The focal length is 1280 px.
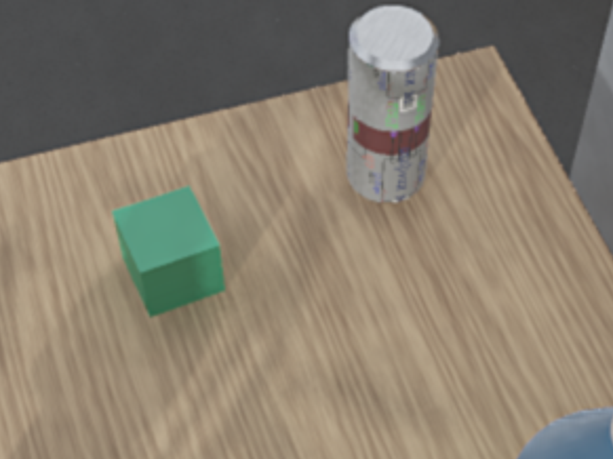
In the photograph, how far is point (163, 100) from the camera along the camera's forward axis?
1790mm

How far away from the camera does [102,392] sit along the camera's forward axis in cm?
77.7

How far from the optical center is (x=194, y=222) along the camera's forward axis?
0.790 m

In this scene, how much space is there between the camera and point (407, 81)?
761 millimetres

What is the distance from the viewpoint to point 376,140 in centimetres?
80.6

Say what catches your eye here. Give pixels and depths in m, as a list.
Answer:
- cube [169, 251]: 0.777 m
- can [390, 102]: 0.775 m
